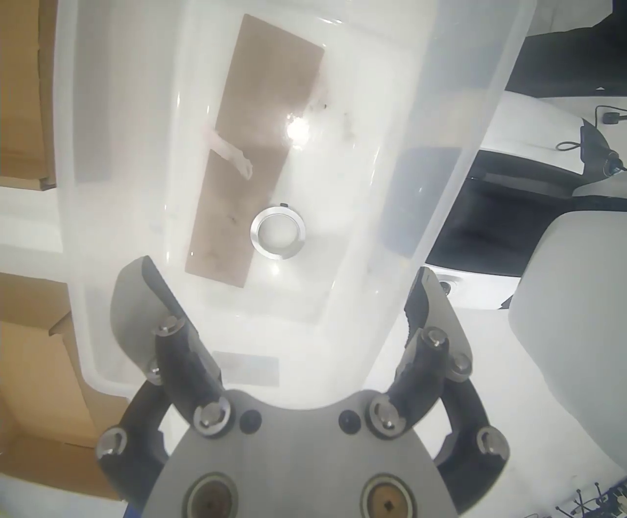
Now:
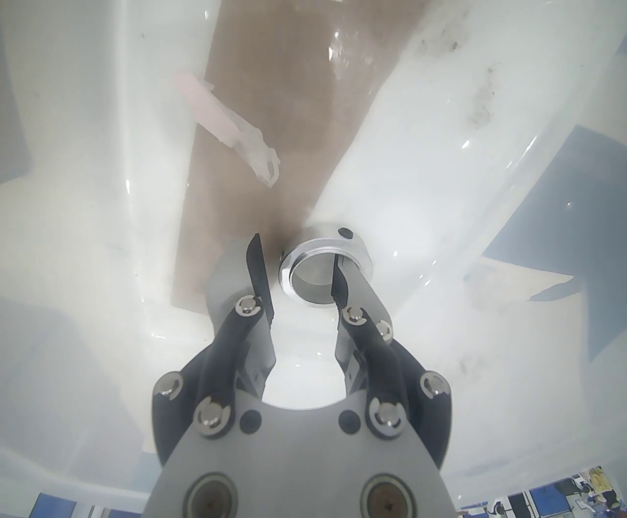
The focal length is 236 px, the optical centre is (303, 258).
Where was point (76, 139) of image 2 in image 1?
[144, 160]
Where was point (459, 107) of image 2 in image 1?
[336, 132]
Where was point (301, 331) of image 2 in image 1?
[276, 289]
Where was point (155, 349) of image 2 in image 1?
hidden
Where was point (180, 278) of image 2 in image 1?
[194, 248]
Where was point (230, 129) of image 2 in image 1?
[227, 151]
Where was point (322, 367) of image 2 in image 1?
[297, 325]
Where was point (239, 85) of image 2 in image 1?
[230, 131]
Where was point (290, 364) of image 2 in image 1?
[272, 325]
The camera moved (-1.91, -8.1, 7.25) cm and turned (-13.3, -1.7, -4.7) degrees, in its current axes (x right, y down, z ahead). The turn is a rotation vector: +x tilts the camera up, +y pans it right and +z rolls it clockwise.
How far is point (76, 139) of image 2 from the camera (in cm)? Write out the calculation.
In image 1: (144, 160)
Lens distortion: too large to triangulate
Depth ≈ 9.5 cm
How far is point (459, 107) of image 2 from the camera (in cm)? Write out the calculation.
In image 1: (336, 132)
Lens distortion: too large to triangulate
Depth ≈ 8.7 cm
